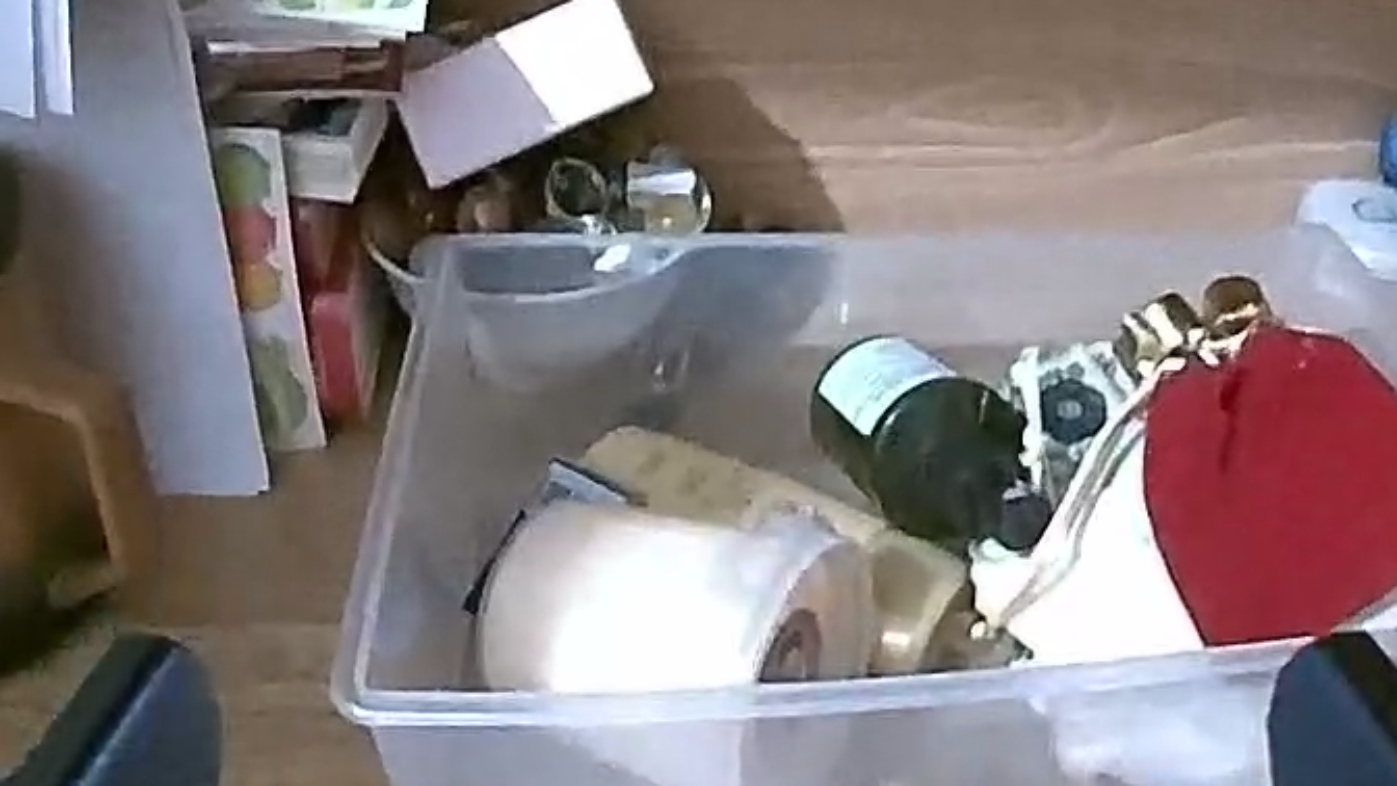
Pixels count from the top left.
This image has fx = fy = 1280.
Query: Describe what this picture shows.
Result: A gripper is over a wooden surface with a clear plastic bin holding a dark bottle, a white cylindrical container, a red and white item and other things, with boxes and more objects beside it.
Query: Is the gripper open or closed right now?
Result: It is open.
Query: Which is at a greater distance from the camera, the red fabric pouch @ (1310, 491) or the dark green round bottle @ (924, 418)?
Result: the dark green round bottle
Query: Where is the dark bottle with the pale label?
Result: It is inside the clear plastic bin, next to the red and white item.
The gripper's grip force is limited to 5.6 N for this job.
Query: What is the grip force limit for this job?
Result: 5.6 N
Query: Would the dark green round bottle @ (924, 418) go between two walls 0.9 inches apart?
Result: no
